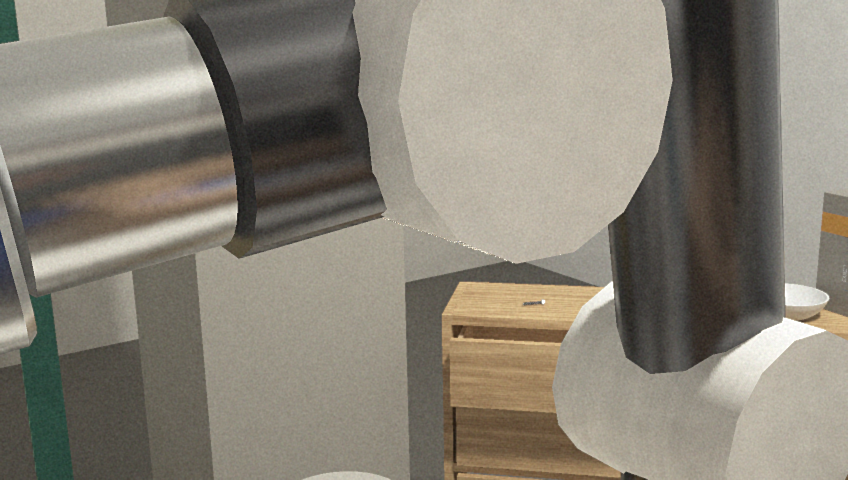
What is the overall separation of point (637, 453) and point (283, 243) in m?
0.203

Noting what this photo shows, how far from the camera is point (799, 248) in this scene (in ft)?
10.765

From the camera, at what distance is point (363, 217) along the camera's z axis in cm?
24.6

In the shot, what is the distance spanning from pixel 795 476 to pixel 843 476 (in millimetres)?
35

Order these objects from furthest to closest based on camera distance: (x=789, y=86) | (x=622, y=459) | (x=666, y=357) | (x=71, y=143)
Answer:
(x=789, y=86) > (x=622, y=459) > (x=666, y=357) > (x=71, y=143)

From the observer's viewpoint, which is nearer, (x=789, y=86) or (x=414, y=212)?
(x=414, y=212)

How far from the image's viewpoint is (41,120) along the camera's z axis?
0.637 feet

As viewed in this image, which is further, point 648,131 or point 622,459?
point 622,459

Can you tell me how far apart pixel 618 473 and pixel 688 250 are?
4.462ft

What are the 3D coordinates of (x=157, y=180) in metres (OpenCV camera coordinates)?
(-0.058, -0.013, 0.206)

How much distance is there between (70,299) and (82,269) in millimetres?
3473

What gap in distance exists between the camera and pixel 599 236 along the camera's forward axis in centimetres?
411.2

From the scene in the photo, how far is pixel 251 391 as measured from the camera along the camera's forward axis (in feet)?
5.003

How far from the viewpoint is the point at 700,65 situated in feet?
1.054

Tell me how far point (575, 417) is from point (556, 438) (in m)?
1.260

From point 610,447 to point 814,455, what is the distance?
7.9cm

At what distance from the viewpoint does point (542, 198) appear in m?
0.236

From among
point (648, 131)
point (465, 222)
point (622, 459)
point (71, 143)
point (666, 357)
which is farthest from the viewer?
point (622, 459)

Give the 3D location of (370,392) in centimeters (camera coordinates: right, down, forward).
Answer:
(-9.3, 26.5, 163.0)

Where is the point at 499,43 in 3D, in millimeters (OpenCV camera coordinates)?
(18, -46, 219)

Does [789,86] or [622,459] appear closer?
[622,459]

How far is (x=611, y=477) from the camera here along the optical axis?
1640 millimetres

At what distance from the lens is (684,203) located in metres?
0.339
